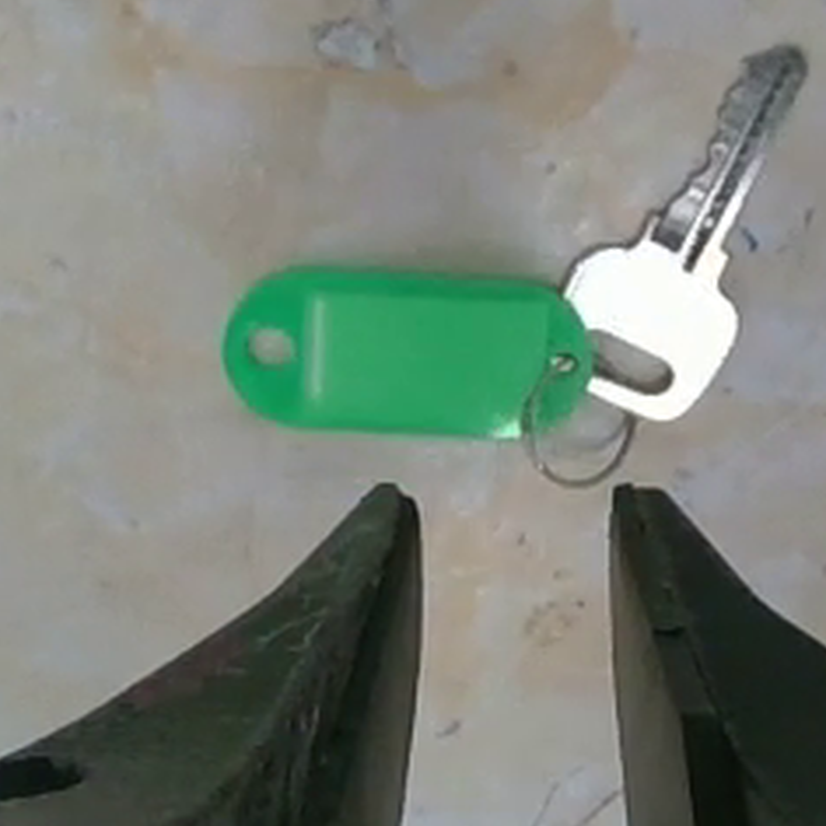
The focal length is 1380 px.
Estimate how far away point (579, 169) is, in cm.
18.0
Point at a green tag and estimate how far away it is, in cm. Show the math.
Position in the image: (327, 348)
Edges: (225, 344), (589, 361)
Size in the image = √((589 - 225)² + (361 - 344)²) = 364 px
Real size ≈ 4.8 cm
Distance = focal length · real size / size in the image = 1380 · 4.8 / 364 = 18.2 cm
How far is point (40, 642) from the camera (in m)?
0.189
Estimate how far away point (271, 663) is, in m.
0.092
